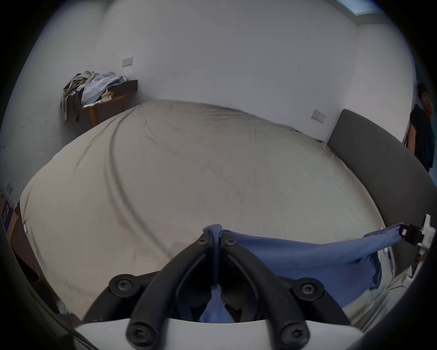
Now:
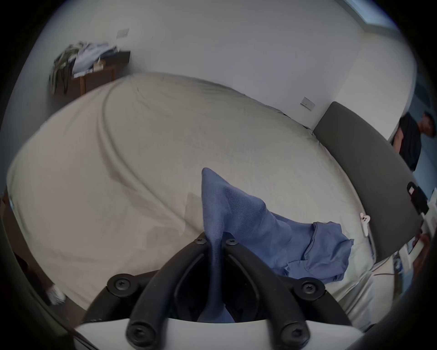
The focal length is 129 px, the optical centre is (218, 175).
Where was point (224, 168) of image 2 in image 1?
[235, 212]
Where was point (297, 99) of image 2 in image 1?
[307, 113]
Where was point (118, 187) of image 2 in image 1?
[128, 236]
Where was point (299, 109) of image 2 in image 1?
[311, 123]
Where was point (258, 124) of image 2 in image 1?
[271, 149]
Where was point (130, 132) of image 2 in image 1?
[138, 174]
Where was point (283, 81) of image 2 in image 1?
[291, 96]
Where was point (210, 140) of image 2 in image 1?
[220, 178]
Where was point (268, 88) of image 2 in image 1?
[277, 106]
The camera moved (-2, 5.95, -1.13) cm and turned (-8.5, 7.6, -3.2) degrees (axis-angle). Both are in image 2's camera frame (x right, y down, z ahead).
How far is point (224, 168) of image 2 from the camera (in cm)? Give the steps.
Match in image 1: (235, 212)
Lens distortion: small
Corrected for the turn = (235, 212) rotated by (8.5, -7.6, 3.2) degrees = (216, 192)
Parallax in y = 192 - 168 = 24 px
Pixels from centre = 192 - 175 = 17 px
Depth = (focal length × move down - pixels from centre × move ahead) / parallax = (129 × 5.95 - 17 × (-1.13)) / 24 = (767.55 - (-19.21)) / 24 = 786.76 / 24 = 32.8 cm
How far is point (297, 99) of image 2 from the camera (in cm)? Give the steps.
Match in image 1: (307, 113)
Lens distortion: too large to triangulate
Depth ≈ 104.7 cm
